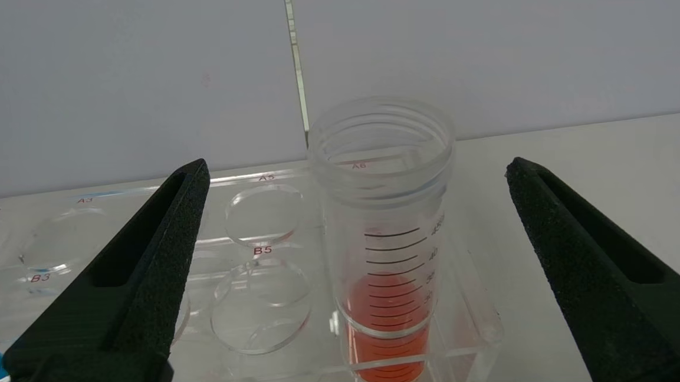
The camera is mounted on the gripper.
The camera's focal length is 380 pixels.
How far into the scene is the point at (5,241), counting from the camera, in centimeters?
It's about 24.7cm away.
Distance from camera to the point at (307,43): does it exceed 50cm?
No
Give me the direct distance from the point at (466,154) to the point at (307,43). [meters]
The distance is about 0.142m.
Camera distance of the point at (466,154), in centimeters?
Roughly 28.5cm from the viewpoint.
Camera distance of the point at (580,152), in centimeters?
Around 28.0cm.
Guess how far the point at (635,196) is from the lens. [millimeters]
The camera is 247mm from the point at (635,196).
